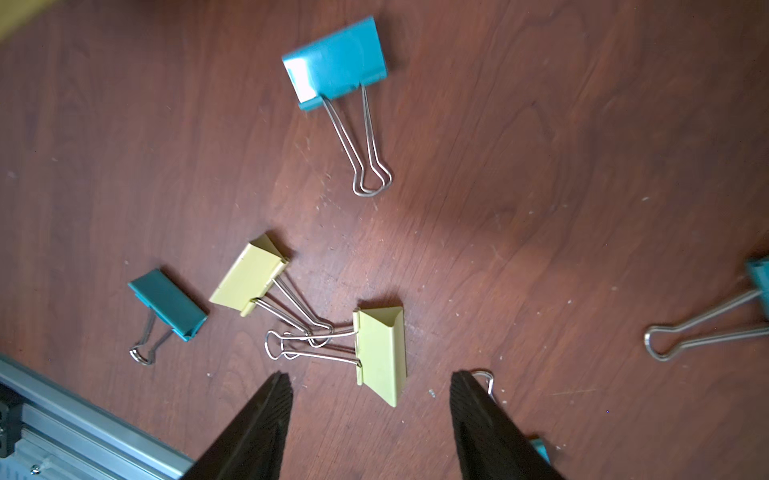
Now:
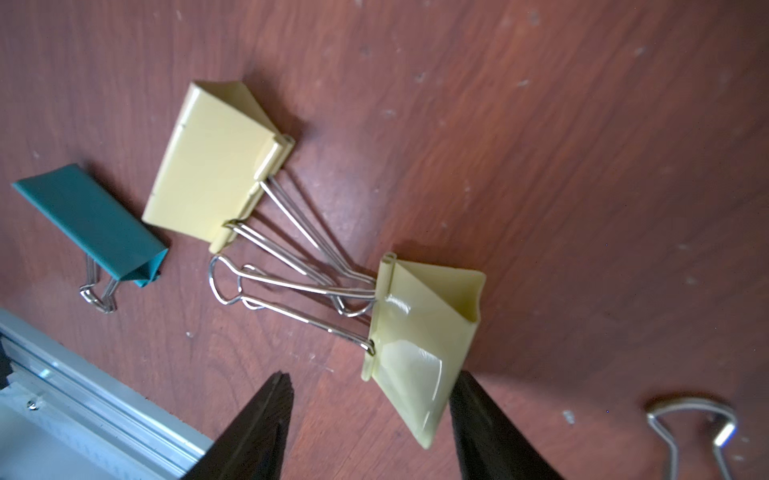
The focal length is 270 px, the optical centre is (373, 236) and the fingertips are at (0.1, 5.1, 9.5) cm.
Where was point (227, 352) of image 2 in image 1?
[236, 385]
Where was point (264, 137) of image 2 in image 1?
[276, 260]
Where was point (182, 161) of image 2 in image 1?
[238, 273]
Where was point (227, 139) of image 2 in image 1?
[259, 262]
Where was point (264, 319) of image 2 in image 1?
[264, 356]
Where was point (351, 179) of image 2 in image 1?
[316, 275]
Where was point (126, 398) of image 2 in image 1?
[137, 443]
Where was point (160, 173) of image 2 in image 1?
[224, 278]
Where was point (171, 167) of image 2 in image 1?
[231, 276]
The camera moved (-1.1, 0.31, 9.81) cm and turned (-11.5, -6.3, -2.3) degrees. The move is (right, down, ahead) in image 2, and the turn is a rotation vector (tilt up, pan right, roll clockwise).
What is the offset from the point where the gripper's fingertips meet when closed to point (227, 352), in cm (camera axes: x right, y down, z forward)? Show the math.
In image 1: (236, 385)
Lens distortion: small
With the camera's turn undone = (236, 385) rotated by (11.5, 6.3, 2.3) degrees = (276, 311)
Shift in x = 276 - 227 = 49 px
Pixels from centre = 276 - 373 = -97 px
Depth = (focal length * move right - pixels from centre * move ahead) / shift = (270 * (-1.1) - (-97) * 9.81) / 49 = (-297 - (-951.57)) / 49 = 654.57 / 49 = 13.4 cm
Right of the camera ≈ -7.2 cm
Down from the camera ≈ 5.4 cm
From the fingertips = (right, down, depth) - fingertips = (-7.2, 5.4, 13.4) - (0.1, 5.1, 9.5) = (-7.3, 0.3, 3.9) cm
Between the fingers? no
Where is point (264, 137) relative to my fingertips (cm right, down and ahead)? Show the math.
In image 1: (276, 260)
Lens distortion: small, but non-square pixels can throw off triangulation
Depth ≈ 7.6 cm
Right of the camera ≈ -3.0 cm
Down from the camera ≈ -2.6 cm
From the fingertips = (right, down, depth) - fingertips = (-3.0, -2.6, 7.6) - (0.1, 5.1, 9.5) = (-3.1, -7.7, -1.9) cm
Between the fingers? no
